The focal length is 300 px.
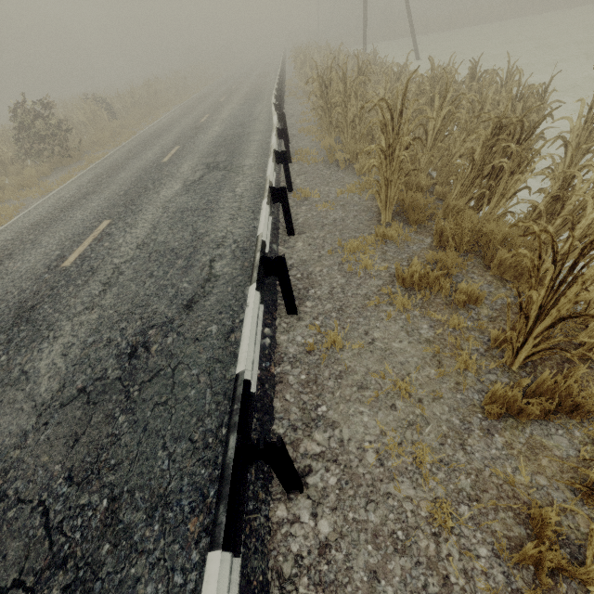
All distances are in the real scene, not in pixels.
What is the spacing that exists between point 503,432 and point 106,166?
1339 cm

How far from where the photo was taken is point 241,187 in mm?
7125

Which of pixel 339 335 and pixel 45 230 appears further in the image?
pixel 45 230

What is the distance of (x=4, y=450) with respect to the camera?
2803 millimetres

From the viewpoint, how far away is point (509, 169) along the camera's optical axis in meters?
4.26

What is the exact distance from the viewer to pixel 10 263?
5.88 m

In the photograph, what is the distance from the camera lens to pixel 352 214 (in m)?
5.66

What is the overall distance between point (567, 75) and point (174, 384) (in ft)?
66.0

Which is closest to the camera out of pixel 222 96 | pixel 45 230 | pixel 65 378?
pixel 65 378

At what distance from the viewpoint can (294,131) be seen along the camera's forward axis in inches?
436

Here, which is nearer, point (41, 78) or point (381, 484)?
point (381, 484)

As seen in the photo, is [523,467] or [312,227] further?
[312,227]

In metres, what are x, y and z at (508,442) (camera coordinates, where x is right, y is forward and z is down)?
(1.73, 2.43, 1.19)

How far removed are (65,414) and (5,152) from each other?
617 inches

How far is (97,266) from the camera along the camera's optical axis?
5160mm

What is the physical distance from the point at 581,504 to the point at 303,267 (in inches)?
146

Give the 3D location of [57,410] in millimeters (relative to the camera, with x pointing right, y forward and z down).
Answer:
(-2472, 3061, 1172)

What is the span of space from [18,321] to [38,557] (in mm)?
3417

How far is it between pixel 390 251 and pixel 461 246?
3.19 ft

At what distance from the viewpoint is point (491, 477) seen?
7.45ft

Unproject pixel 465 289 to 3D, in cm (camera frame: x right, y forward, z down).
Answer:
(198, 350, -9)

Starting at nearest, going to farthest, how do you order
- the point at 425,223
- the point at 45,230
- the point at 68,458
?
the point at 68,458
the point at 425,223
the point at 45,230
